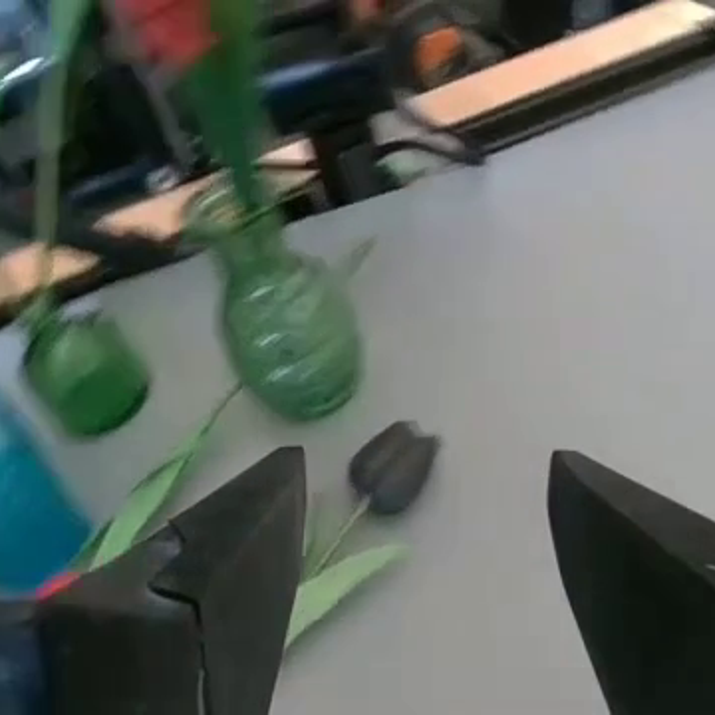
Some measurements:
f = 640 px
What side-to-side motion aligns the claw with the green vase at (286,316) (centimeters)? left by 5.4
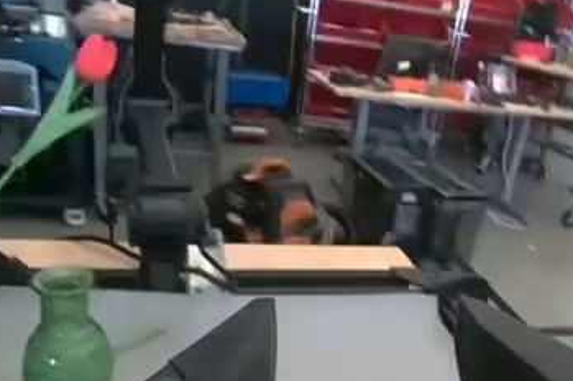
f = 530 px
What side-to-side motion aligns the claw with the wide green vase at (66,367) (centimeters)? left by 22.4
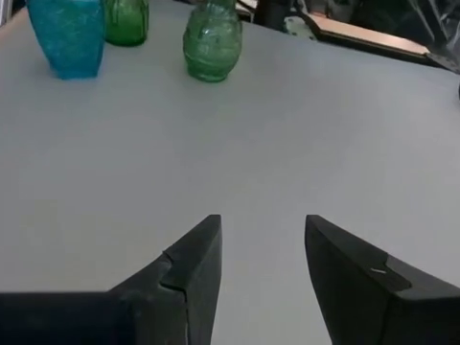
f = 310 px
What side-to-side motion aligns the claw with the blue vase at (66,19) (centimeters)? left by 17.5
